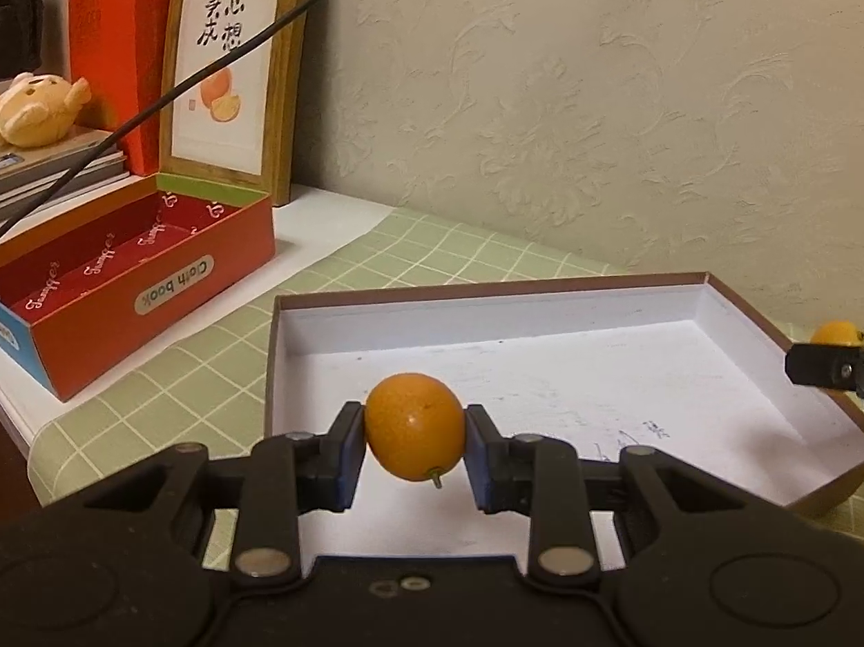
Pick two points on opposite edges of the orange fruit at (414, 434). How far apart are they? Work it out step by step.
Physical size ~ 3.2 cm
Endpoints: (412, 481), (417, 373)
Apparent size = sqrt((417 - 412)**2 + (481 - 373)**2) = 108 px
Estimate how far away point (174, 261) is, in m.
0.34
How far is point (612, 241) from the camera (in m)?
0.48
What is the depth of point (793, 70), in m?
0.33
